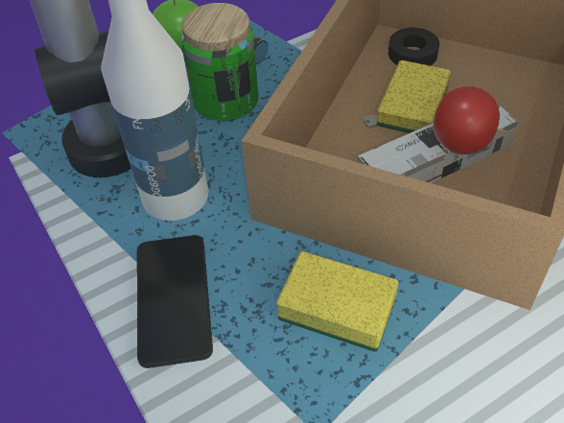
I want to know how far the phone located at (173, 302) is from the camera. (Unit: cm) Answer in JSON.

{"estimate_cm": 66.6}

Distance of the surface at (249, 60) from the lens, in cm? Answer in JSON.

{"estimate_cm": 79.1}

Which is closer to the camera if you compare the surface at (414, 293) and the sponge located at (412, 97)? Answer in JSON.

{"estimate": "surface at (414, 293)"}

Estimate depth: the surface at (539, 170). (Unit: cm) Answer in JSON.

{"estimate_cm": 76.5}

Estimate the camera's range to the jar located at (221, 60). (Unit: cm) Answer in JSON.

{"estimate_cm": 76.4}

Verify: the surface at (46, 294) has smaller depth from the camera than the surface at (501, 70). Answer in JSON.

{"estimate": false}

